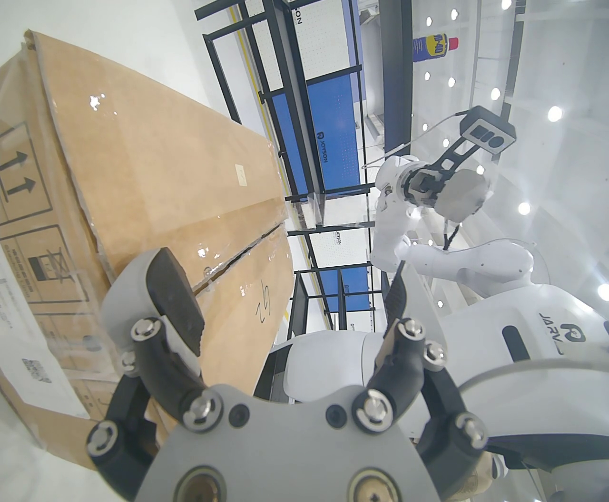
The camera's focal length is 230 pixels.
farther of point (151, 338) and point (371, 119): point (371, 119)
less depth (point (309, 5) vs point (538, 185)): point (309, 5)
point (529, 311)/point (356, 366) farther from lens: point (356, 366)
real distance point (538, 185) to point (309, 5) (centimetres): 420
camera depth of point (477, 83) (centimetres): 383
